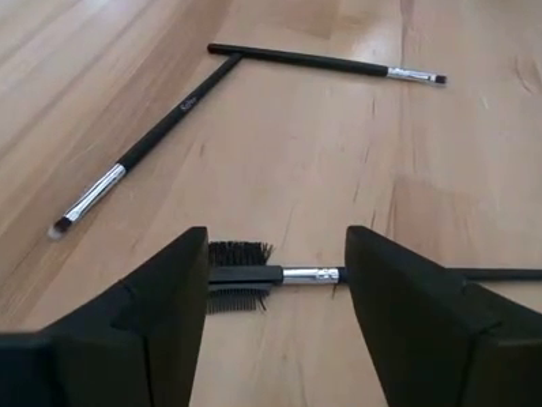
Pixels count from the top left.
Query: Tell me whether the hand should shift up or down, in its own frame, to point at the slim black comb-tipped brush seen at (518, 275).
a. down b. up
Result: a. down
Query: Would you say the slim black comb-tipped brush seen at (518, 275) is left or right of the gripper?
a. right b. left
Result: a. right
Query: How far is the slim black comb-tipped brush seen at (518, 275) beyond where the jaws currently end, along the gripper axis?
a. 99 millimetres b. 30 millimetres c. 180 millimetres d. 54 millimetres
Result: d. 54 millimetres
